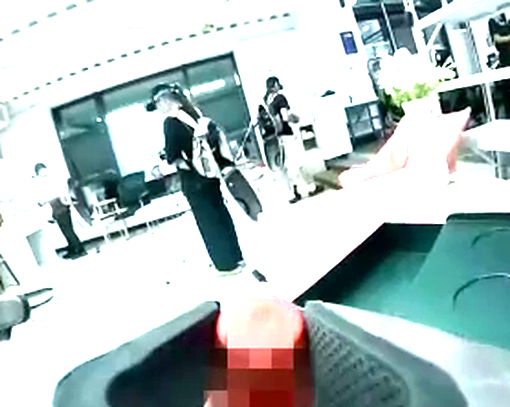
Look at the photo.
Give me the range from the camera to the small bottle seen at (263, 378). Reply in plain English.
Somewhere near 9.6 centimetres.

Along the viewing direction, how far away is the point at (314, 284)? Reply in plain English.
About 35.9 centimetres from the camera.

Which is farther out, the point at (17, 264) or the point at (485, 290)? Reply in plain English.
The point at (17, 264) is the more distant one.

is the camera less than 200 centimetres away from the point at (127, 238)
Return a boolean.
false

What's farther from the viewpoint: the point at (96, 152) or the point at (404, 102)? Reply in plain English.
the point at (96, 152)

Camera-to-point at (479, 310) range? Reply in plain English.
I'd estimate 19.6 centimetres.

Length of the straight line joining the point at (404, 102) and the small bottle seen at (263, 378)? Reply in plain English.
I get 73.3 centimetres.

